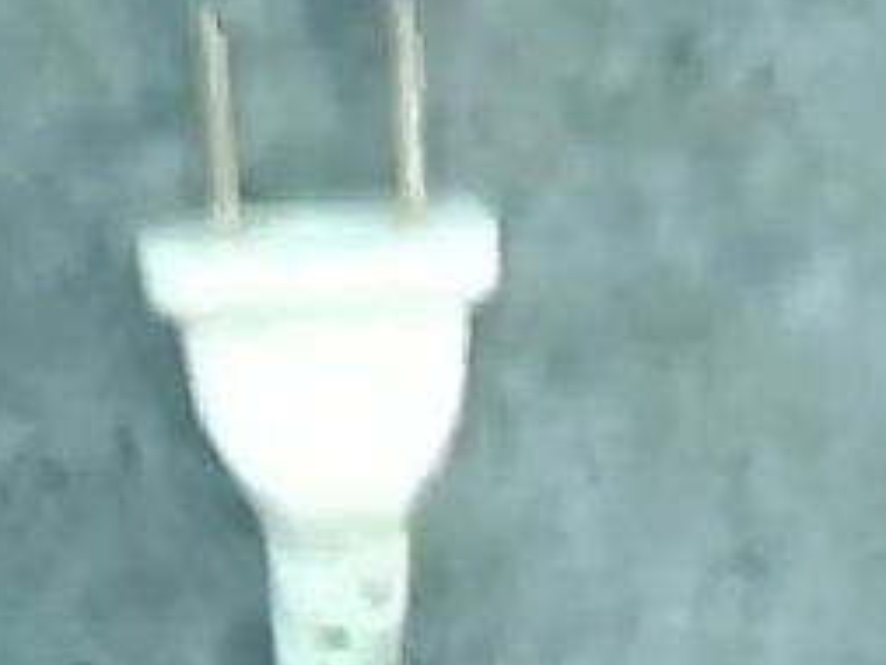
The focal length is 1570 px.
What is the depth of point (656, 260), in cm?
11.4
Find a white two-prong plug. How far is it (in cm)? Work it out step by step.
Position in the image: (323, 309)
Opposite edges: (193, 401), (475, 306)
Size in pixels = √((475 - 193)² + (401 - 306)²) = 298 px
Actual size ≈ 2.1 cm
Distance from the camera = focal length × actual size / size in pixels = 1570 × 2.1 / 298 = 11.1 cm
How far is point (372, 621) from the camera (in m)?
0.120
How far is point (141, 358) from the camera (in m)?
0.119
